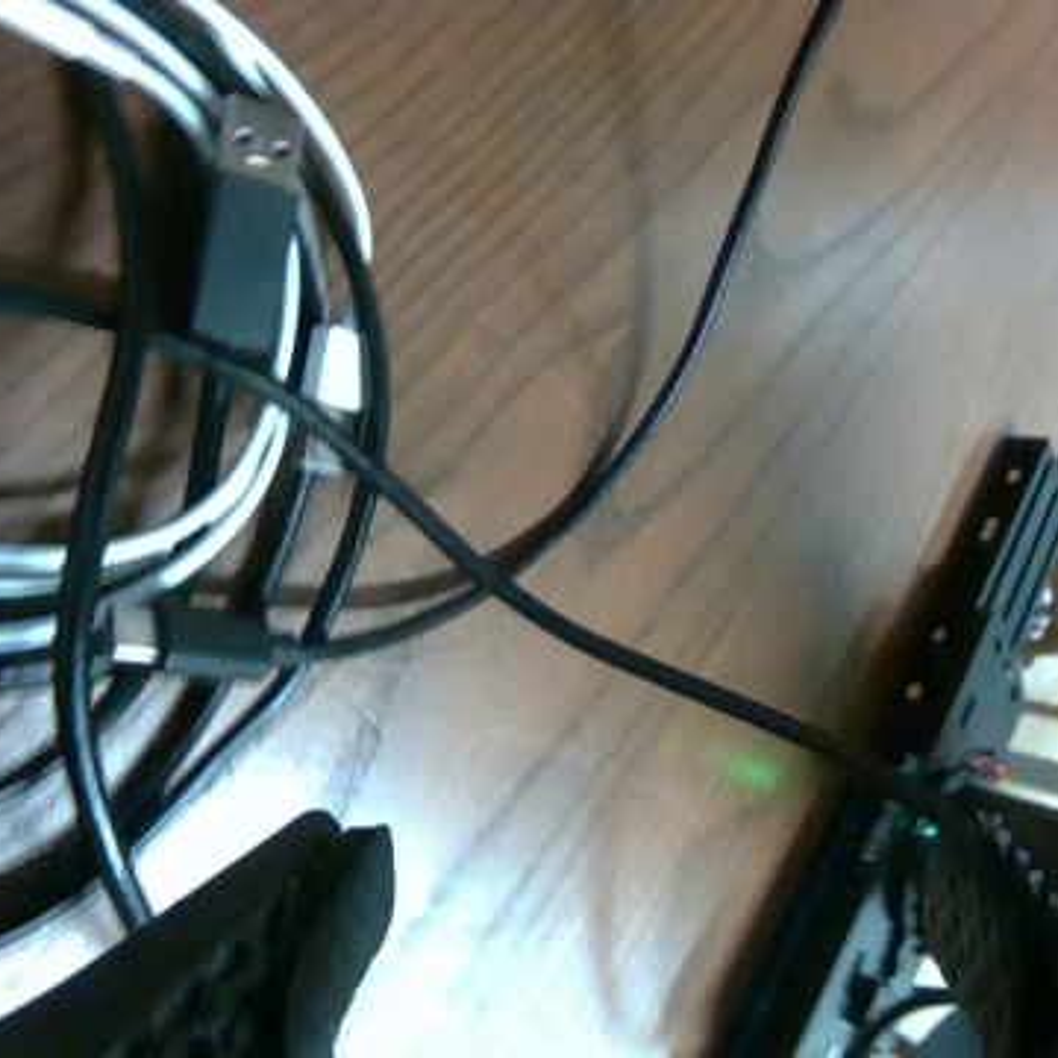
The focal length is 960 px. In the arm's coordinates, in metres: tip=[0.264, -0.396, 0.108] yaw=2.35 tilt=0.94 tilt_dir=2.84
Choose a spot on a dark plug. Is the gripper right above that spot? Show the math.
Dark plug: pixel (248, 204)
Where the gripper would land: (163, 686)
Offset right in the picture ≈ 0.008 m
Offset up in the picture ≈ 0.082 m
Picture right, in the arm's axes = (cos(yaw), sin(yaw)) = (cos(2.35), sin(2.35)) = (-0.703, 0.711)
Picture up, in the arm's axes = (-sin(yaw), cos(yaw)) = (-0.711, -0.703)
Move = offset right × picture right + offset up × picture up = 0.008 × (-0.703, 0.711) + 0.082 × (-0.711, -0.703) = (-0.064, -0.052) m
Target = tip + move = (0.264, -0.396) + (-0.064, -0.052) = (0.200, -0.448) m
Distance to move = √((-0.064)² + (-0.052)²) = 0.082 m
Lined up (within 0.02 m)? 0.082 ≥ 0.02, so no
